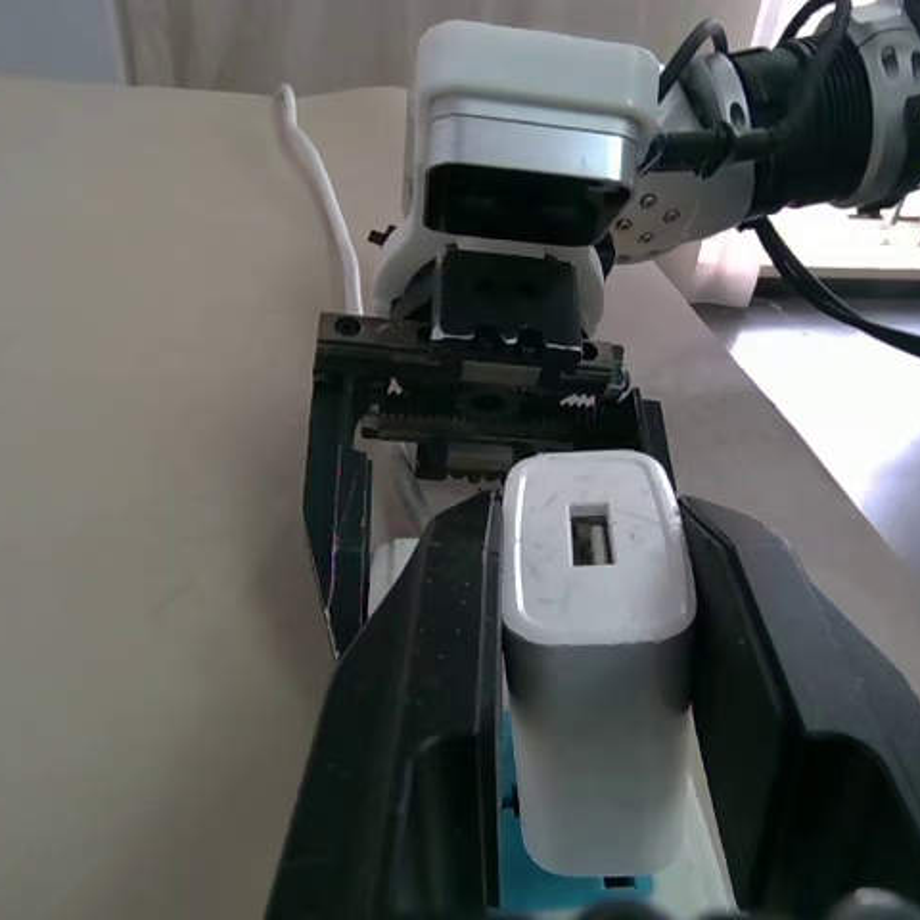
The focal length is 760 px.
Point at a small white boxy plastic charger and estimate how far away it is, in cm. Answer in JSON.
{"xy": [595, 570], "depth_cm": 8.6}
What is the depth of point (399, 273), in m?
0.20
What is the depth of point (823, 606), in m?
0.07
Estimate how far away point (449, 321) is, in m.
0.17
